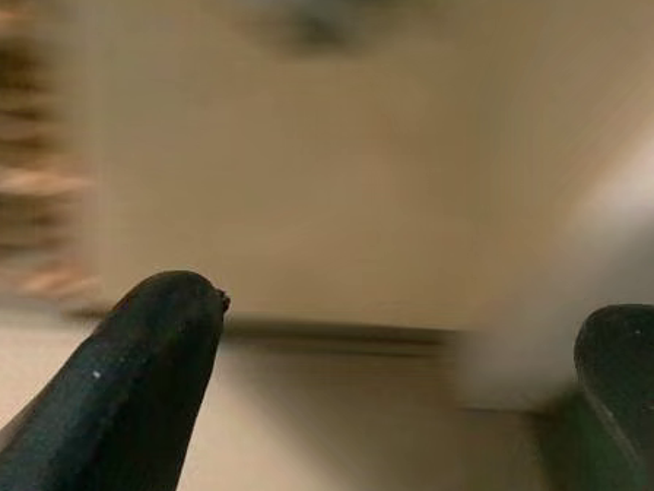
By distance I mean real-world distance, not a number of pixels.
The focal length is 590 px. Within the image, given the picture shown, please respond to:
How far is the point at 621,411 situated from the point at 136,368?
0.07 meters

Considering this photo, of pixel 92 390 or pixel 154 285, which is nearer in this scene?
pixel 92 390

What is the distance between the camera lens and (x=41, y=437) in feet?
0.19

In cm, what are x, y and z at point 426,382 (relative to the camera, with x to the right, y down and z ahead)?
(15.6, 21.3, 90.5)

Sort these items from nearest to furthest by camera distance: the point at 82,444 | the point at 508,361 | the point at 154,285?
the point at 82,444, the point at 154,285, the point at 508,361

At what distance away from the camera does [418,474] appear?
0.83 m

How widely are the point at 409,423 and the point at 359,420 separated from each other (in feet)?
0.25

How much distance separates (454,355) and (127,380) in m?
0.89

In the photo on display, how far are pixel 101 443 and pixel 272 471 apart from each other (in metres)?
0.80

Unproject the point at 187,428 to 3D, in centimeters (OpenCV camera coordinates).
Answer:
(-2.0, 2.6, 8.5)

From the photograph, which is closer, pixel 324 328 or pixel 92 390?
pixel 92 390

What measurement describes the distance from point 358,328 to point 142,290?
80.3 cm

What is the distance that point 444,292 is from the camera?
79.1cm

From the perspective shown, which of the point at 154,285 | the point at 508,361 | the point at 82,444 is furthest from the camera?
the point at 508,361

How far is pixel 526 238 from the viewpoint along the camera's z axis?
74.3cm

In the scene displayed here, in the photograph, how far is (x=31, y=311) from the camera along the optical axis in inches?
34.73

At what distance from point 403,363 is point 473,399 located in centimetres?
12.0

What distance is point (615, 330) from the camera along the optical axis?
8.7 cm

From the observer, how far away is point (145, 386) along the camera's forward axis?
68mm

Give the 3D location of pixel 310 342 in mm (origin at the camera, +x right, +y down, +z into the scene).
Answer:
(-26, 149, 899)

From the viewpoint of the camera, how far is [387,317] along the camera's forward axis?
84.1 cm

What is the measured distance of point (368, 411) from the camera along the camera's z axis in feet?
2.84

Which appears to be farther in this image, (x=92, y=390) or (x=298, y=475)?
(x=298, y=475)
